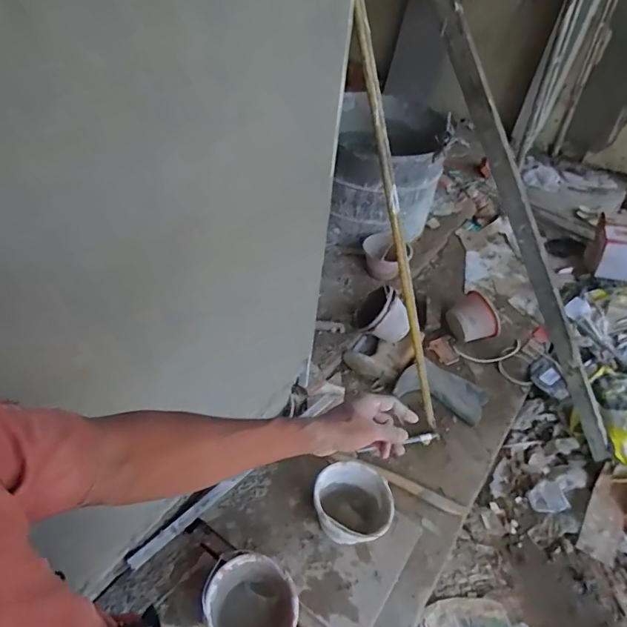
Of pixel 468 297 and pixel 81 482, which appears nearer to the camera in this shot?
pixel 81 482

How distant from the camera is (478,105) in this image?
1375 mm

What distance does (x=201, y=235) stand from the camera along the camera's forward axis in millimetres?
778

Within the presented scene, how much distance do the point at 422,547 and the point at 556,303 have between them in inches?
37.10

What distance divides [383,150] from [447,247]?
148.1 centimetres

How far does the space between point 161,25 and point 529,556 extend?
193.5 centimetres

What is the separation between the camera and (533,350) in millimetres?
2072

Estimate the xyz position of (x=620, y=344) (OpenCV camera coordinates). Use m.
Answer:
(1.376, 0.138, 2.039)

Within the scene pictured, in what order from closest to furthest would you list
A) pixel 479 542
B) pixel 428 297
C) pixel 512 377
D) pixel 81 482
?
pixel 81 482 → pixel 479 542 → pixel 512 377 → pixel 428 297

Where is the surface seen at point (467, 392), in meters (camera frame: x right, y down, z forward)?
(0.637, 0.327, 1.885)

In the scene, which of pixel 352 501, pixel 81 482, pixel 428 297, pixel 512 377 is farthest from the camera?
pixel 428 297

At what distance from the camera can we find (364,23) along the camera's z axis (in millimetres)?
1038

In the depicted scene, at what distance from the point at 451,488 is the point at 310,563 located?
23.15 inches

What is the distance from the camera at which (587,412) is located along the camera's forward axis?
1.711 m

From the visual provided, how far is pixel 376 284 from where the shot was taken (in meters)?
2.259

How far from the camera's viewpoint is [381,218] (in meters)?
2.242

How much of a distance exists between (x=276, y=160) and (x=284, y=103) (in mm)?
186

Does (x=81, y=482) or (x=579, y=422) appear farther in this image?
(x=579, y=422)

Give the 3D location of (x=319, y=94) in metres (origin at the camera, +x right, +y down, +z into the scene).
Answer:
(0.015, -0.515, 1.070)

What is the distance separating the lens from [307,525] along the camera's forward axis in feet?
4.709

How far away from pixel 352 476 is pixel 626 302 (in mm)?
1682

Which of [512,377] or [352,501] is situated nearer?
[352,501]

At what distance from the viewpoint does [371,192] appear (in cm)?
215.8
